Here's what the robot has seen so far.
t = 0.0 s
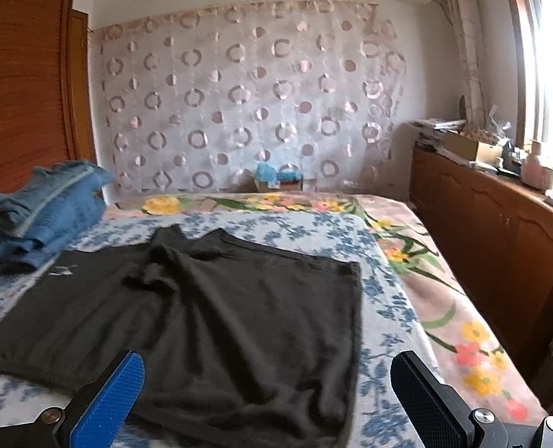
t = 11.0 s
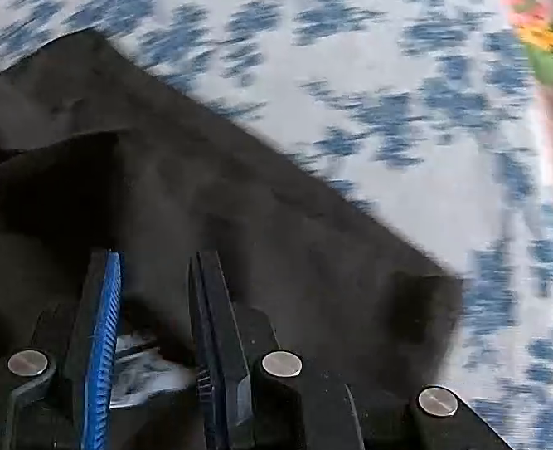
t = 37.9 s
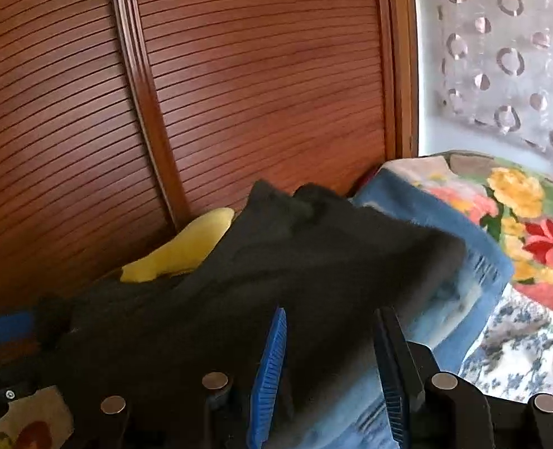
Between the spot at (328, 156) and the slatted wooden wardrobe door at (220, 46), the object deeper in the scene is the spot at (328, 156).
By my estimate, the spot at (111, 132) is 65cm from the camera.
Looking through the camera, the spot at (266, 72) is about 82cm away.
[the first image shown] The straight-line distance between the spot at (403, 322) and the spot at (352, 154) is 191cm.
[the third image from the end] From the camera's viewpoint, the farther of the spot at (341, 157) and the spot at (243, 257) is the spot at (341, 157).
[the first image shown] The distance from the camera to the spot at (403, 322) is 20cm.
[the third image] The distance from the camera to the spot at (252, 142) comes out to 88cm.
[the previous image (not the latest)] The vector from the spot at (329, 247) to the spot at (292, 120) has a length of 7cm.
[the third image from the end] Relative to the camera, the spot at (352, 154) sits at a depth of 198cm.
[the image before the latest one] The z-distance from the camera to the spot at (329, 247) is 18cm.
